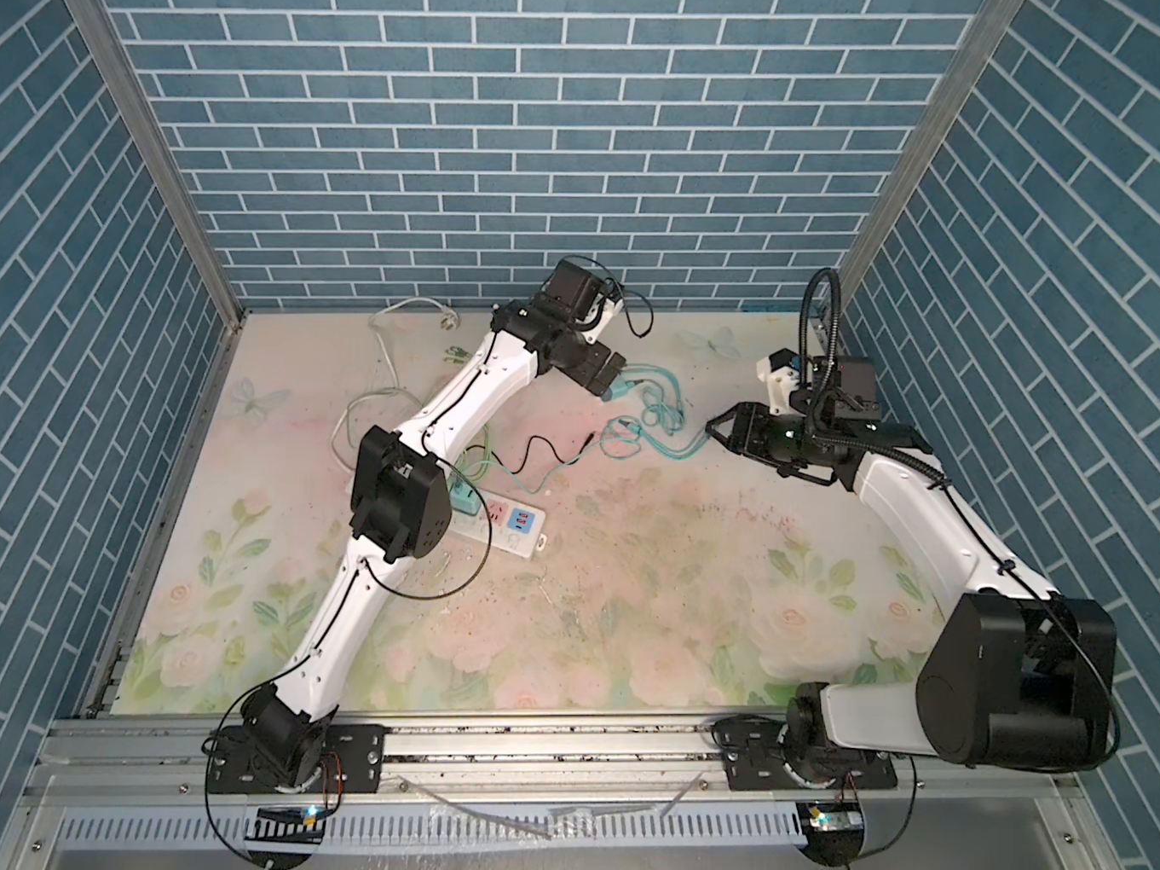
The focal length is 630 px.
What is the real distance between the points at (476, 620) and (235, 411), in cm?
55.9
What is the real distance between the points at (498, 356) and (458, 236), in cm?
50.5
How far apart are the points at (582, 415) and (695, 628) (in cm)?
37.6
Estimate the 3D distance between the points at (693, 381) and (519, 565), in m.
0.471
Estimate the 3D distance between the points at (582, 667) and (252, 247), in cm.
90.9
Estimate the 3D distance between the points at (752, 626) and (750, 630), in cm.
0.9
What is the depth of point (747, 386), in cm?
113.7
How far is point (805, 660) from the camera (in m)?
0.837
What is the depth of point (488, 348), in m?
0.698
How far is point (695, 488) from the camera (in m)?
0.993
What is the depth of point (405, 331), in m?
1.204
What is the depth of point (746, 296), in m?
1.269
